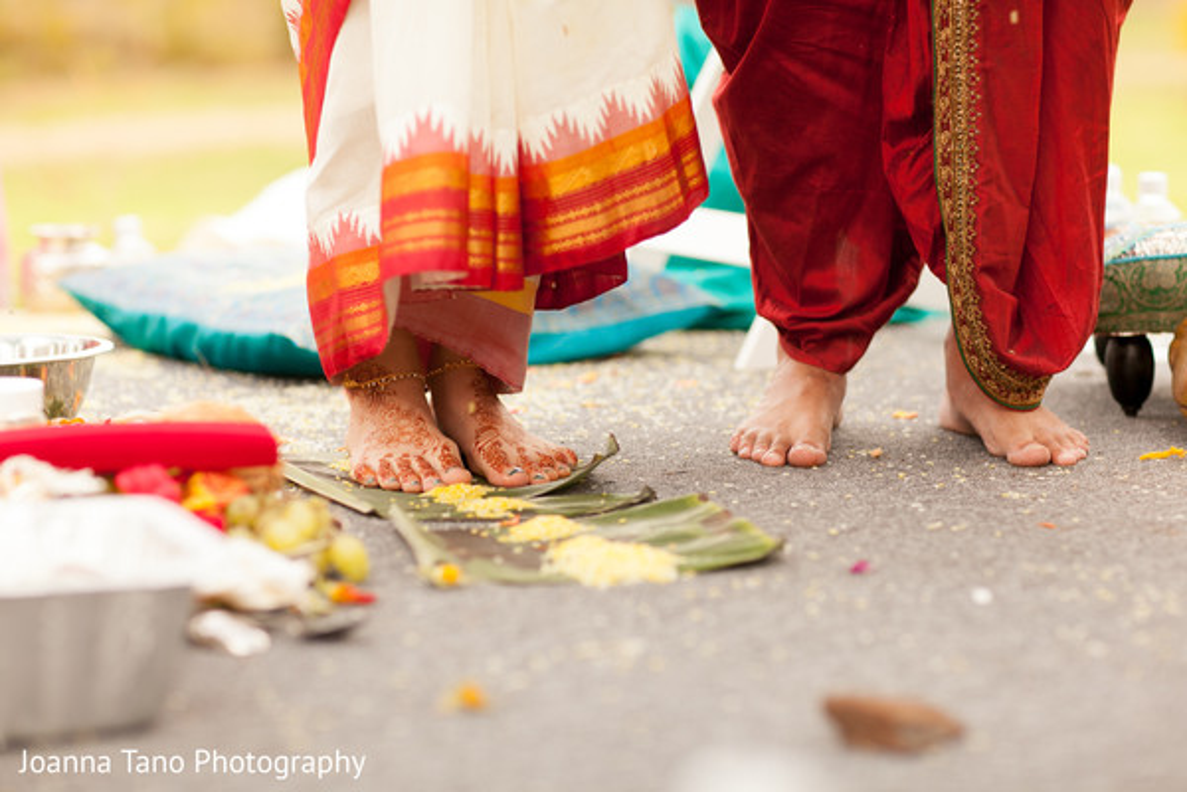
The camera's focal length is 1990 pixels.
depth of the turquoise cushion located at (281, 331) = 209.4 cm
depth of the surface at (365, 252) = 150.5 cm
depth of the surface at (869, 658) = 118.8 cm
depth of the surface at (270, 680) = 117.5 cm
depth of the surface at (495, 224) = 146.7 cm
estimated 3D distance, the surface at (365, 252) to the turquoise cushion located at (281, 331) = 61.0 cm
